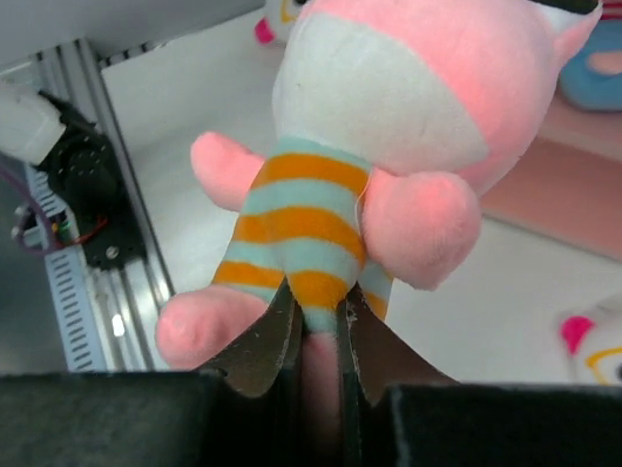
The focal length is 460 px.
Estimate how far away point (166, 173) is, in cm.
60.5
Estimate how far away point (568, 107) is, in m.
0.382
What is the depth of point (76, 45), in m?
0.717
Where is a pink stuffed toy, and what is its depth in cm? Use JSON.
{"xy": [414, 87], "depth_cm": 12.5}
